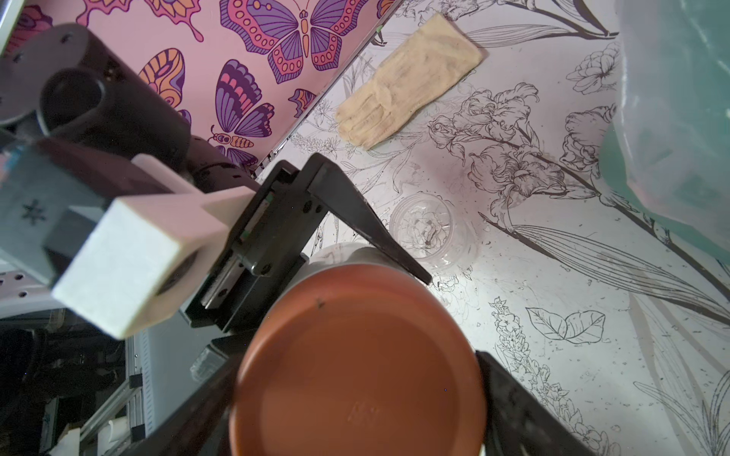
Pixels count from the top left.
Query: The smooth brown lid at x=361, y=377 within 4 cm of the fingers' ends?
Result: Yes.
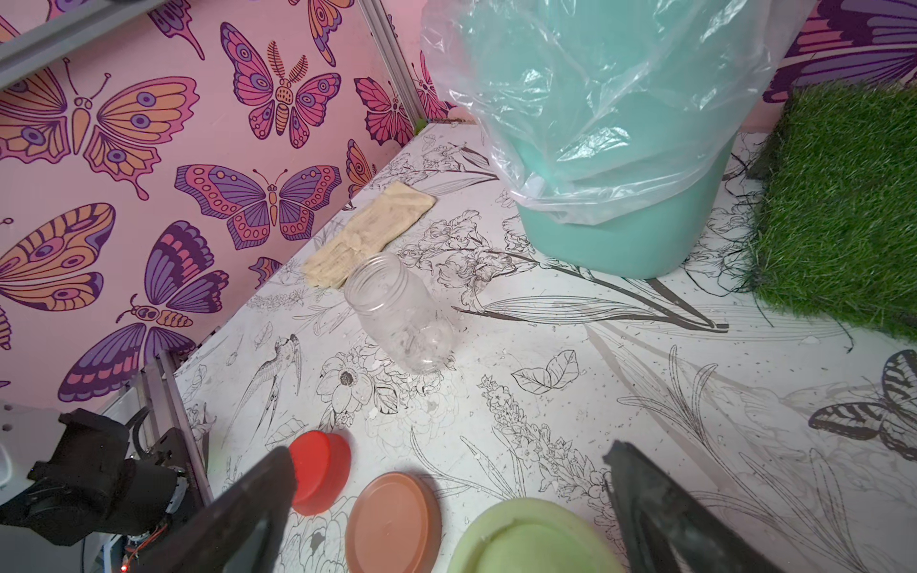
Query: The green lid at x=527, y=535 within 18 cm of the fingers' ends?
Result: Yes.
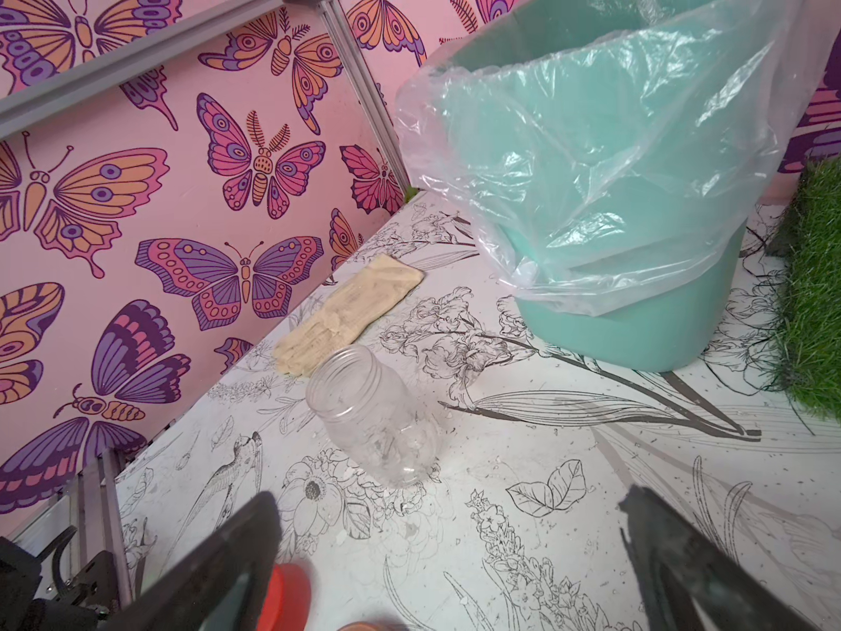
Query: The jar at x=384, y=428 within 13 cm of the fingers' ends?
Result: No.
